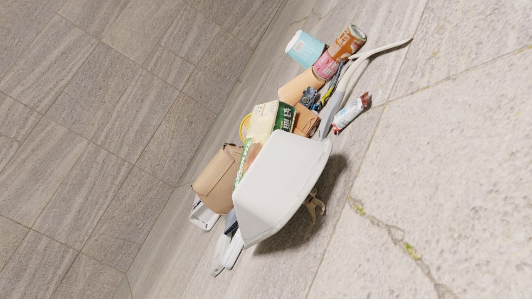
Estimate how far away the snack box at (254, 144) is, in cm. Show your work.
Edge pixels: (255, 106), (235, 188)
Real size: about 20.5 cm
Size in pixels = sqrt((255 - 235)^2 + (188 - 106)^2) = 84 px
Focal length: about 380 px
Distance = focal length * real size / size in pixels = 380 * 20.5 / 84 = 92.7 cm
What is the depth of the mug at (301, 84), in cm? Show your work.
Edge pixels: (281, 101), (317, 75)
Real size: about 12.4 cm
Size in pixels = sqrt((317 - 281)^2 + (101 - 75)^2) = 44 px
Distance = focal length * real size / size in pixels = 380 * 12.4 / 44 = 107.1 cm
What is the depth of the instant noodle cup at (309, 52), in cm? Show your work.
Edge pixels: (292, 36), (318, 58)
Real size: about 10.0 cm
Size in pixels = sqrt((318 - 292)^2 + (58 - 36)^2) = 34 px
Distance = focal length * real size / size in pixels = 380 * 10.0 / 34 = 111.8 cm
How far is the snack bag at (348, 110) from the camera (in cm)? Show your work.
Edge pixels: (332, 128), (369, 96)
Real size: about 9.8 cm
Size in pixels = sqrt((369 - 332)^2 + (128 - 96)^2) = 49 px
Distance = focal length * real size / size in pixels = 380 * 9.8 / 49 = 76.0 cm
